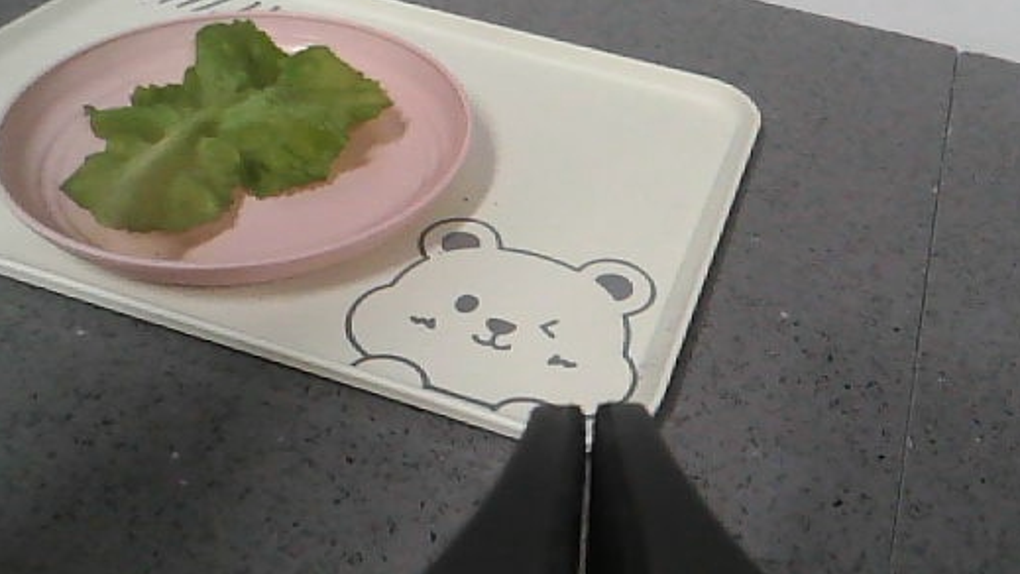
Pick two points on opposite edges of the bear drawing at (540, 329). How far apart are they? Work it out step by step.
Real size ≈ 10.5 cm
Edges: (382, 285), (630, 355)
Apparent size = sqrt((630 - 382)^2 + (355 - 285)^2) = 258 px
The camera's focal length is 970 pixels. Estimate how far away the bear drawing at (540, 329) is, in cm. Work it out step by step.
Depth = focal length * real size / apparent size = 970 * 10.5 / 258 = 39.5 cm
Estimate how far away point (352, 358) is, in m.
0.365
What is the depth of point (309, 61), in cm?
48.5
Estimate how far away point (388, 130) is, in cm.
47.3
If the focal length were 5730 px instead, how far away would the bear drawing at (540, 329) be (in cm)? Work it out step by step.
Depth = focal length * real size / apparent size = 5730 * 10.5 / 258 = 233.2 cm
